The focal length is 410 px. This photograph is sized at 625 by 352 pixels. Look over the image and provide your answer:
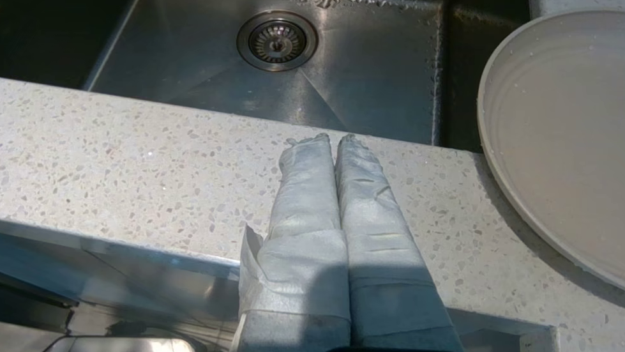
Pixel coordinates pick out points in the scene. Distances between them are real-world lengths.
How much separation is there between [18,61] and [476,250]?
48.6cm

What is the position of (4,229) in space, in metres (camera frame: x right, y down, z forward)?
(-0.190, 0.033, 0.242)

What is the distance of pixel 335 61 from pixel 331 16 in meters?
0.083

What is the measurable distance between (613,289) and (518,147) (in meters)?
0.089

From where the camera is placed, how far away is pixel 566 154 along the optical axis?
25.2 centimetres

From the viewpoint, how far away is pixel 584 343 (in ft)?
0.693

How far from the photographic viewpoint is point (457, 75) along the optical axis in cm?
50.2

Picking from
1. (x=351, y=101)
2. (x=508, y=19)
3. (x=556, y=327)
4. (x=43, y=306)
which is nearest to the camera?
(x=556, y=327)

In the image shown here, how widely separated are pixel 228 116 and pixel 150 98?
13.10 inches

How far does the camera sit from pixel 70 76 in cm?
51.0

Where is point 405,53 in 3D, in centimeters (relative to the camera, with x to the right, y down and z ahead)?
(12.9, -17.2, 58.6)

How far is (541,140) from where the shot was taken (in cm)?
25.4

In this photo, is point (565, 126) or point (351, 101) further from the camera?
point (351, 101)

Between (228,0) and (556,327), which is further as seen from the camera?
(228,0)

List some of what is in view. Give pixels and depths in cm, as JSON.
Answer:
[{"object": "cream-white plate", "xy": [597, 147], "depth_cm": 25.5}]

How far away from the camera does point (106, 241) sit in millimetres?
230

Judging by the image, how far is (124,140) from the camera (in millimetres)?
257

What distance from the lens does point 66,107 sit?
0.875ft
